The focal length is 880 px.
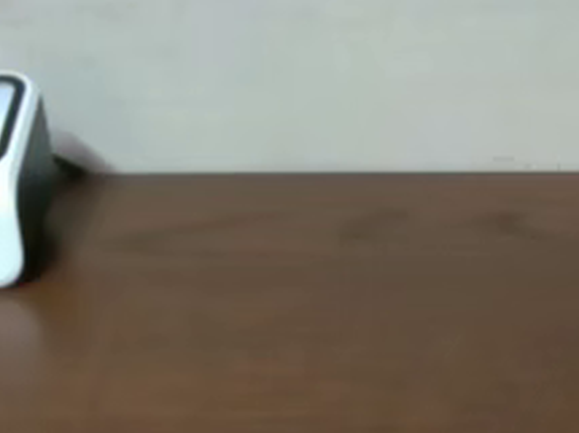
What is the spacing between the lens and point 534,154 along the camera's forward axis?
22.87 inches

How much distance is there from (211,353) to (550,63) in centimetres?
29.4

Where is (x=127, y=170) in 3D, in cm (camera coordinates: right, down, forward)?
(-10.8, -3.0, 62.3)

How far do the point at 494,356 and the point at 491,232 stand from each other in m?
0.128

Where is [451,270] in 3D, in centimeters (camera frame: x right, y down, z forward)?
(9.0, 3.0, 47.7)

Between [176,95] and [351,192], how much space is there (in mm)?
131

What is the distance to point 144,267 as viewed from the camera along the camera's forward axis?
50.4 cm

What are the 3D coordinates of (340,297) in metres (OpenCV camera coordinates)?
(0.028, 0.043, 0.459)

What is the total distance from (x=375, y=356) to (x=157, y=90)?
26.9 centimetres

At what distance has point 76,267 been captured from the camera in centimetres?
50.9

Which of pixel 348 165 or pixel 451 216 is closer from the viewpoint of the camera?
pixel 451 216

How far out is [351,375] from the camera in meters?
0.396

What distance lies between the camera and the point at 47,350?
435 mm

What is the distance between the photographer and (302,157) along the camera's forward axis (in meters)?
0.603

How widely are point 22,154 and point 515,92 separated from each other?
0.302 m

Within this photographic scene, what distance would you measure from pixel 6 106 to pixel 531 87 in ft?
1.042

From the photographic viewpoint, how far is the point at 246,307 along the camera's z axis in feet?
1.500

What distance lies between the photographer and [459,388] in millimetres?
381

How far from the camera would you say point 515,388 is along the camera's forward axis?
1.238 feet
